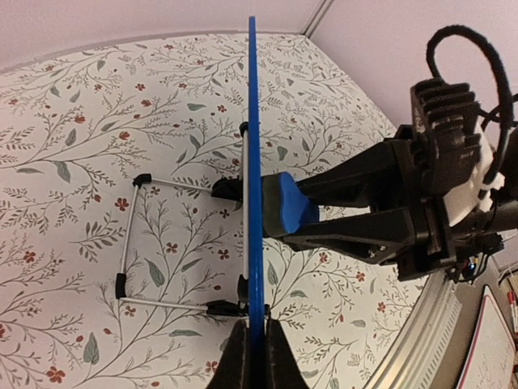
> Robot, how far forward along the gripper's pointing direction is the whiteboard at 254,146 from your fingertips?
approx. 67 mm
